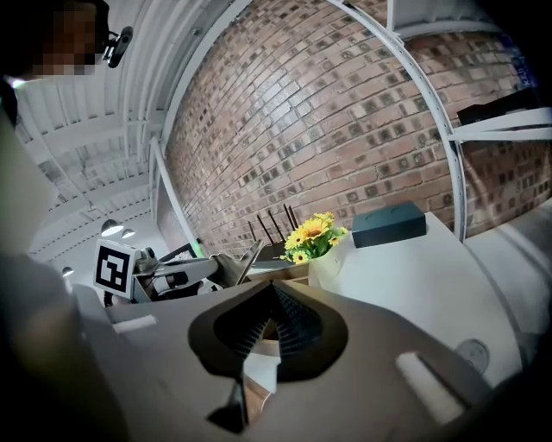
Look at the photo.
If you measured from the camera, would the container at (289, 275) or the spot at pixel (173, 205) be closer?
container at (289, 275)
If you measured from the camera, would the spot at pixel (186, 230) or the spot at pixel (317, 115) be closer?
spot at pixel (317, 115)
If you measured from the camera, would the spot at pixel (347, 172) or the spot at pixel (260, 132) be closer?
spot at pixel (347, 172)
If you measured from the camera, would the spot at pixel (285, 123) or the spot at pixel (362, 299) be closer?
spot at pixel (362, 299)
